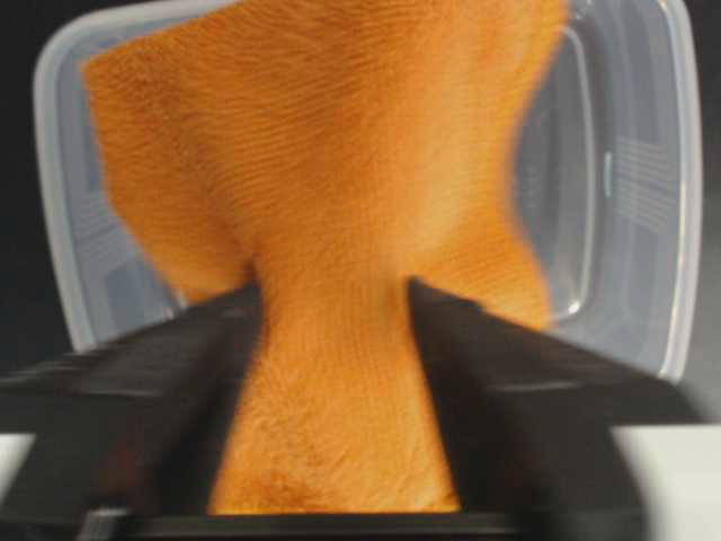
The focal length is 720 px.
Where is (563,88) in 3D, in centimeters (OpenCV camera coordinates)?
(8.5, -7.0, 28.1)

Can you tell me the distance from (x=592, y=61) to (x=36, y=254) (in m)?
0.231

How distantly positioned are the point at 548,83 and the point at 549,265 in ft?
0.240

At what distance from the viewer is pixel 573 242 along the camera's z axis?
0.966ft

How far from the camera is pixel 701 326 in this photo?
1.008ft

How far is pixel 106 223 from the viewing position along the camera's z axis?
27.5 centimetres

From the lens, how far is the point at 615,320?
30.2 centimetres

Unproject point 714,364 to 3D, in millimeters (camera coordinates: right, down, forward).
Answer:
(160, 43, 311)

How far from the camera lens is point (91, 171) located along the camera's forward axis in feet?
0.883

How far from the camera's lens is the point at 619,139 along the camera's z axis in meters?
0.283

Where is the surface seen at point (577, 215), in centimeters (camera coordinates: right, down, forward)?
(9.3, -2.0, 29.1)

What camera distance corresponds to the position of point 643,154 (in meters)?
0.283

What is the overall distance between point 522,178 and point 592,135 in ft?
0.104

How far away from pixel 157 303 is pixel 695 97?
22.8cm

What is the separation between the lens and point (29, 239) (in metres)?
0.283

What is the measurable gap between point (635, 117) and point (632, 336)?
92mm

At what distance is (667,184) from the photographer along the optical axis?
0.285 meters
